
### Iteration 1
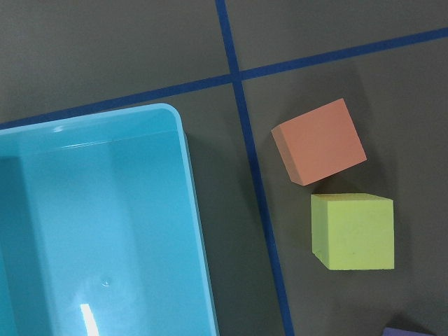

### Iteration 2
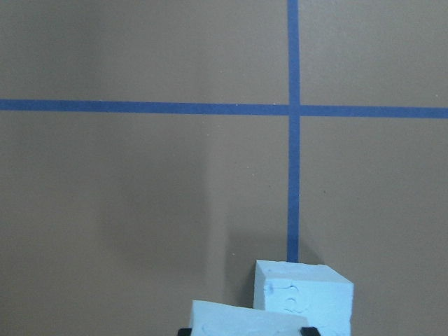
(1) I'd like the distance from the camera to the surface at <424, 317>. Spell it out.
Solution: twenty-eight centimetres
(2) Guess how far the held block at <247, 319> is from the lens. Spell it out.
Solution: sixteen centimetres
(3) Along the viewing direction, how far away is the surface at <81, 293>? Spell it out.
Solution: twenty-eight centimetres
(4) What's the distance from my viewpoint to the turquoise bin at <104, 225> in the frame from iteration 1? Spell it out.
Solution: thirty-six centimetres
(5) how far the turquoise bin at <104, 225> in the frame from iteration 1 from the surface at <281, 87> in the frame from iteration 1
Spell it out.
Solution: twenty-five centimetres
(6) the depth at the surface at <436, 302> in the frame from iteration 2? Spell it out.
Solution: twenty-eight centimetres
